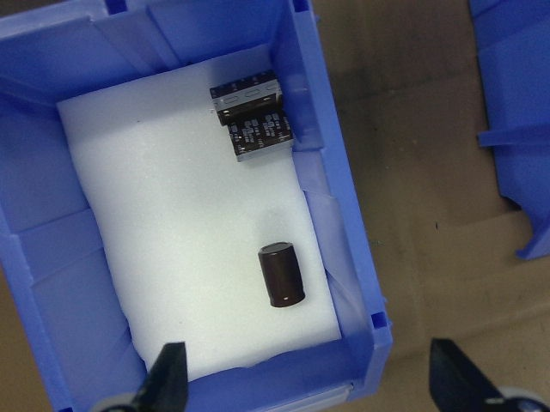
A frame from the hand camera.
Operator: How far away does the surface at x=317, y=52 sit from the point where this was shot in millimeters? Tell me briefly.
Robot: 216mm or so.
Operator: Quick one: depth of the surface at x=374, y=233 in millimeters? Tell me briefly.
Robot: The depth is 374mm.
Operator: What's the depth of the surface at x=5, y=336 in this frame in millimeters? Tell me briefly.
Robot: That's 356mm.
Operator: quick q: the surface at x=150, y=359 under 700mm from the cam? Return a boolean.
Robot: True
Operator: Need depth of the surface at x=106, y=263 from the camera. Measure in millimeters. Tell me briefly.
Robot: Its depth is about 339mm.
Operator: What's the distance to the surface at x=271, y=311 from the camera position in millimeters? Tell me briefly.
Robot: Maybe 362mm.
